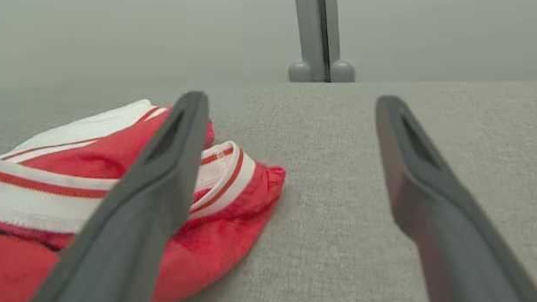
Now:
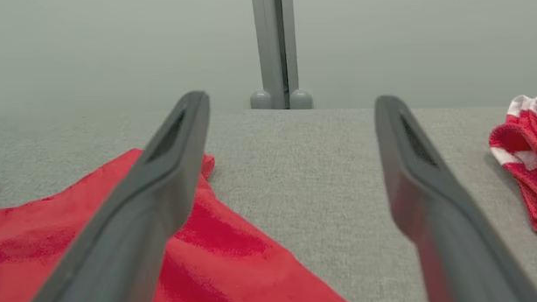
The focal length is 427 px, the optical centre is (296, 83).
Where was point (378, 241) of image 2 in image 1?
hidden
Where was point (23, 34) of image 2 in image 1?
[54, 4]
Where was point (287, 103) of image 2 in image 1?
[327, 75]
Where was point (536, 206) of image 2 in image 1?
out of view
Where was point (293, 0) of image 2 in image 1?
out of view
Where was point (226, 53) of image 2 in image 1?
[262, 22]
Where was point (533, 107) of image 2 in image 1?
out of view
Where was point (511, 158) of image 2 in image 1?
out of view
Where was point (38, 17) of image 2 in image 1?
out of view
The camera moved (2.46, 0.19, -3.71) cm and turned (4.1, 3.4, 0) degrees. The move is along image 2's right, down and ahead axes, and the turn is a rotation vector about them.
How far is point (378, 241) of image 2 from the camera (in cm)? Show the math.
Same point in image 1: hidden, so can't triangulate
Estimated depth ≈ 26.6 cm
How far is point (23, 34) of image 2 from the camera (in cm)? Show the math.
Same point in image 1: (54, 4)
Lens distortion: small
With the camera's turn undone = (54, 4) rotated by (-4.1, -3.4, 0) degrees = (22, 33)
Parallax in x = 22 - 23 = -1 px, too small to triangulate
Estimated depth ≈ 74.6 cm
